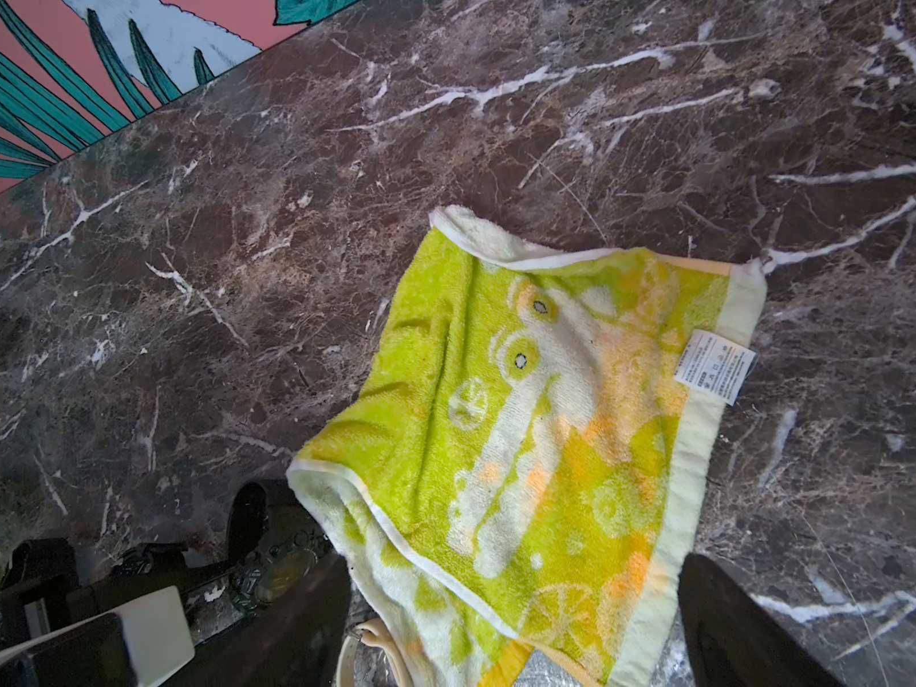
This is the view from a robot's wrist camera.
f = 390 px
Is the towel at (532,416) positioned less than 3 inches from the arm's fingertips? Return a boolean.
false
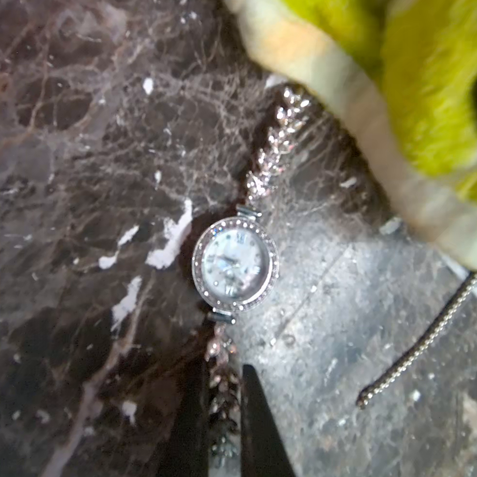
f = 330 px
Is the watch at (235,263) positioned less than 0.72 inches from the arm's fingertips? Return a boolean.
false
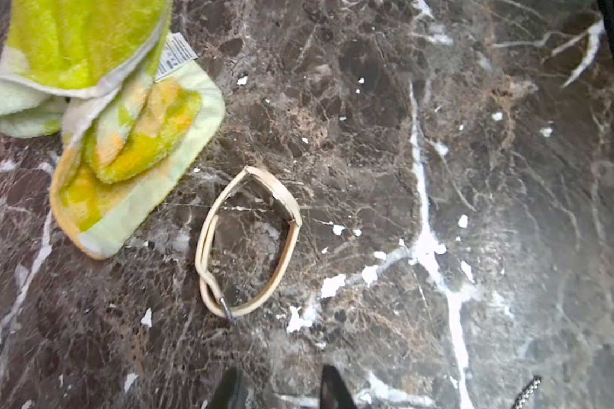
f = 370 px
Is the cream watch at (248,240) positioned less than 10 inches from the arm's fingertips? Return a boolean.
true
